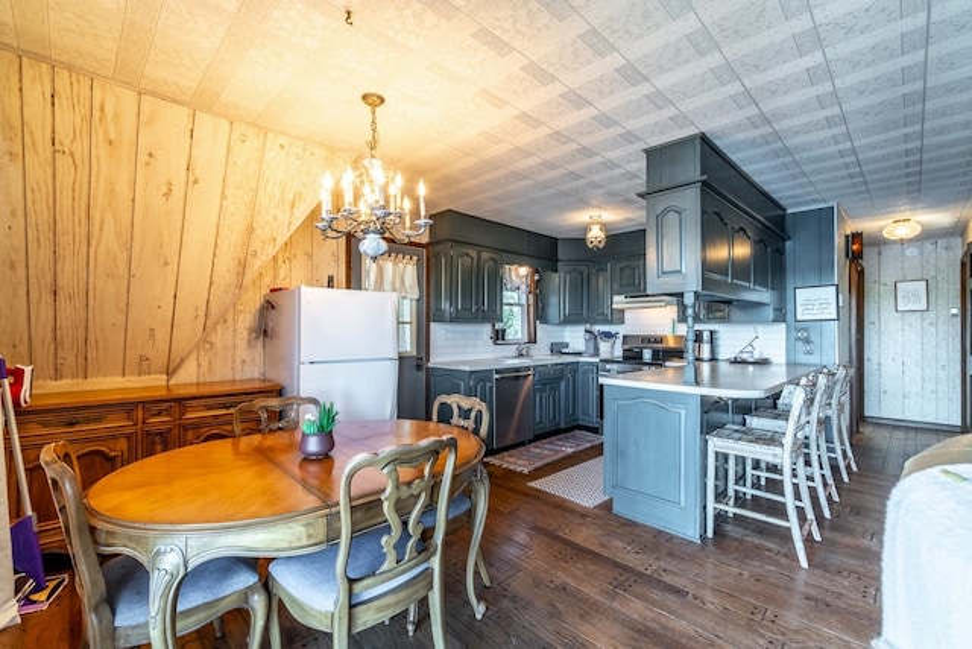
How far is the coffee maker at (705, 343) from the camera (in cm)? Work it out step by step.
Edge pixels: (705, 329), (705, 361)
Physical size ≈ 37.3 cm
Apparent size = 361 - 329 = 32 px
Focal length ≈ 440 px
Depth = focal length × physical size / apparent size = 440 × 37.3 / 32 = 512.9 cm
